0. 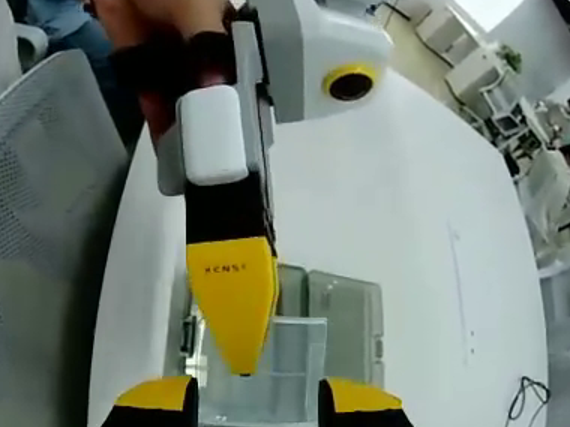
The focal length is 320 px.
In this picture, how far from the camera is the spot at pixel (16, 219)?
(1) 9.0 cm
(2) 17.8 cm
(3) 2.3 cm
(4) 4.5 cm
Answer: (2) 17.8 cm
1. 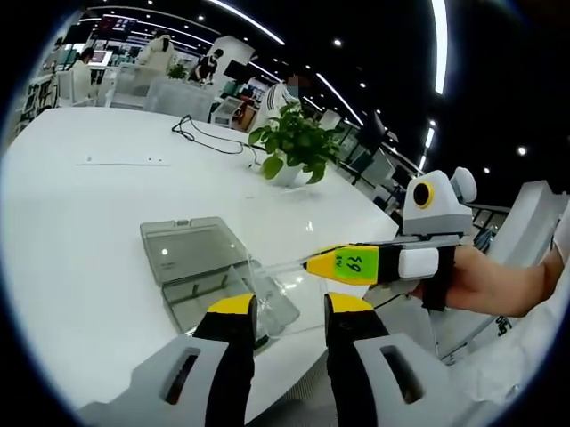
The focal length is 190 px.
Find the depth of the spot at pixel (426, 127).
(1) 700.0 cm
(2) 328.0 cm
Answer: (2) 328.0 cm
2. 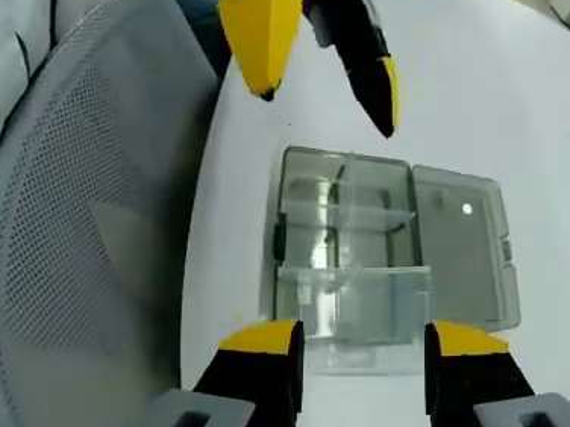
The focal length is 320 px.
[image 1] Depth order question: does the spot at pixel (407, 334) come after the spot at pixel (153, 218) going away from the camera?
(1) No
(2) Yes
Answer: (1) No
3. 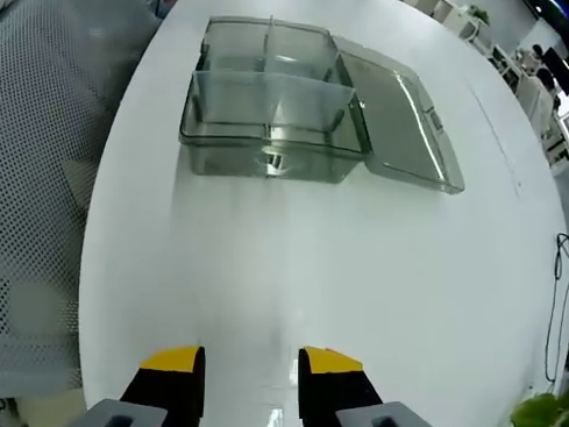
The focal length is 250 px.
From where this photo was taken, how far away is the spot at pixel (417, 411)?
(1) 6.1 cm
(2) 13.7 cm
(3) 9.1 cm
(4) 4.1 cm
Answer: (2) 13.7 cm
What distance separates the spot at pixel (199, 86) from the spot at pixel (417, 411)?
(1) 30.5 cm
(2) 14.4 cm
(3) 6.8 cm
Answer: (1) 30.5 cm
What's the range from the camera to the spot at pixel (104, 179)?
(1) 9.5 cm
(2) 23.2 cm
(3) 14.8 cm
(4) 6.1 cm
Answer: (3) 14.8 cm
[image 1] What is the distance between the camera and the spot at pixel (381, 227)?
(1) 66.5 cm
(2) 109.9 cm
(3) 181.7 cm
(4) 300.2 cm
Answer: (2) 109.9 cm
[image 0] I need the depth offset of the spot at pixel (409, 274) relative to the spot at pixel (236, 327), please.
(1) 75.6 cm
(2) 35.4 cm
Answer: (2) 35.4 cm
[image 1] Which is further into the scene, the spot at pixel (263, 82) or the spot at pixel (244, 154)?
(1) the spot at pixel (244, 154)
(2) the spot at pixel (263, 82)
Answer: (2) the spot at pixel (263, 82)
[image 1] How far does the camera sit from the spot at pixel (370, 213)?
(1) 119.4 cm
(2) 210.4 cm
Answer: (1) 119.4 cm
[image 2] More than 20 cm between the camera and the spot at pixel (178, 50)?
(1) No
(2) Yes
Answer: (2) Yes
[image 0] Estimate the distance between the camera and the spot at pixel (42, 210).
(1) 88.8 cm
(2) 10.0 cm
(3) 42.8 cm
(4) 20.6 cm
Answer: (4) 20.6 cm
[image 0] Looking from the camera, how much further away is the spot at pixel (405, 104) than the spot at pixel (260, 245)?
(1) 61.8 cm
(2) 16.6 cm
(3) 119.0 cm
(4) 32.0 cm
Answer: (1) 61.8 cm
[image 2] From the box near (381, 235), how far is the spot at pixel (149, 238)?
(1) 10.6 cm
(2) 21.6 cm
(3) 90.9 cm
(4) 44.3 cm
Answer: (2) 21.6 cm
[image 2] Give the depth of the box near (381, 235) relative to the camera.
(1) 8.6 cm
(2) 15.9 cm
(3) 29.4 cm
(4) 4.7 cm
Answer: (3) 29.4 cm
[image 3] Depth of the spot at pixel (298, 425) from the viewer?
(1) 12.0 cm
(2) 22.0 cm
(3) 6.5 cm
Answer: (1) 12.0 cm
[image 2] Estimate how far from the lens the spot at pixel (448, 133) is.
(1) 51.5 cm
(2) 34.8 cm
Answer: (2) 34.8 cm
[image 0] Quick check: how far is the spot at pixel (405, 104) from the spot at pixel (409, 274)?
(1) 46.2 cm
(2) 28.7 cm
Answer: (1) 46.2 cm
